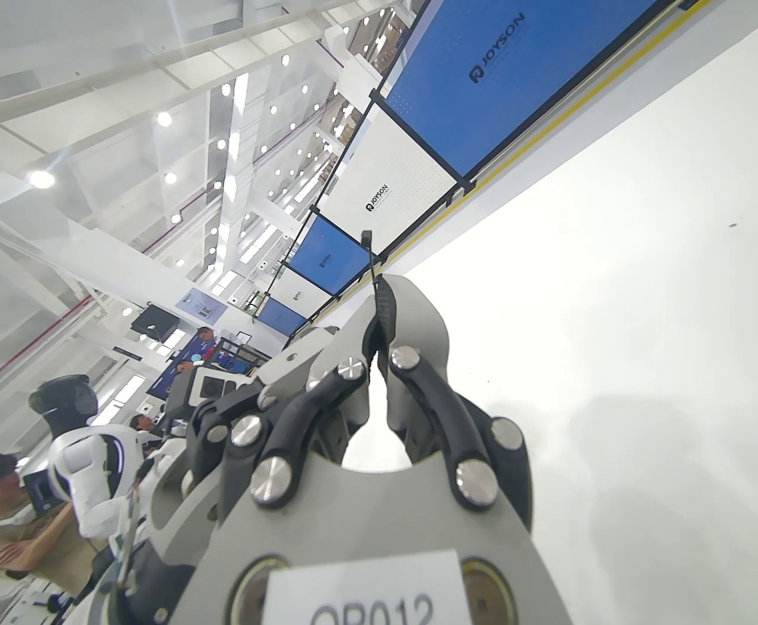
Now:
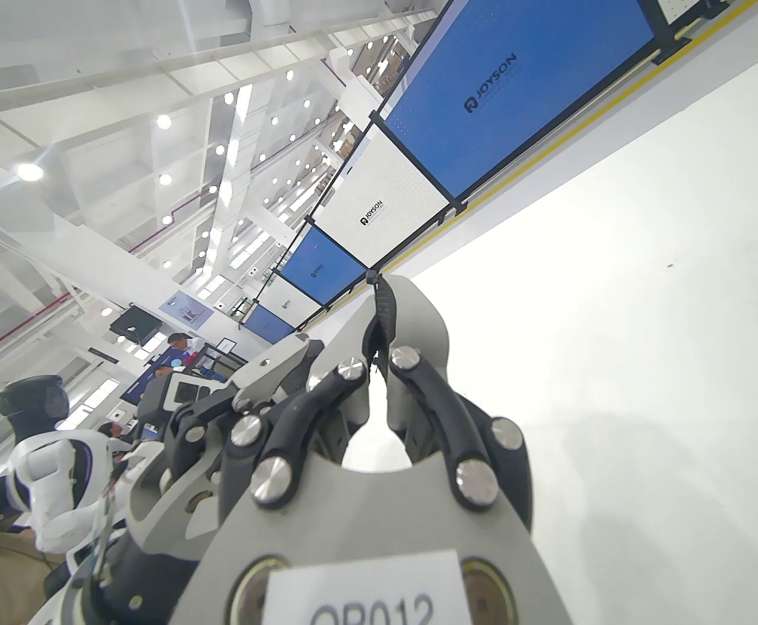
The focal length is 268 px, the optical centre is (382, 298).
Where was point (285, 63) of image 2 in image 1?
[280, 47]
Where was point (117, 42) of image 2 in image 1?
[111, 40]
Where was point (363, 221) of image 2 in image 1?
[369, 207]
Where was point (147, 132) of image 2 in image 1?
[149, 131]
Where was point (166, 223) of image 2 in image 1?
[175, 222]
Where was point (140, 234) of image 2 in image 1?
[151, 234]
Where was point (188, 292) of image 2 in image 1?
[201, 288]
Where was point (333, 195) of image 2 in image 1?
[337, 183]
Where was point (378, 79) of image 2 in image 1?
[376, 57]
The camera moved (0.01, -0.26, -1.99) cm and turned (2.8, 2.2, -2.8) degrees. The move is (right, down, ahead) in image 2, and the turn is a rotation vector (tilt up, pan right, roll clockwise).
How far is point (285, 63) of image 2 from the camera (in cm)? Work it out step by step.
In image 1: (280, 47)
Lens distortion: small
With the camera's turn undone = (280, 47) rotated by (-2.8, -2.2, 2.8) degrees = (285, 63)
Shift in x = 285 − 285 = 0 px, too small to triangulate
Depth by eye ≈ 629.8 cm
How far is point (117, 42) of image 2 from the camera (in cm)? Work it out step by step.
In image 1: (111, 40)
Lens distortion: too large to triangulate
Depth by eye ≈ 435.5 cm
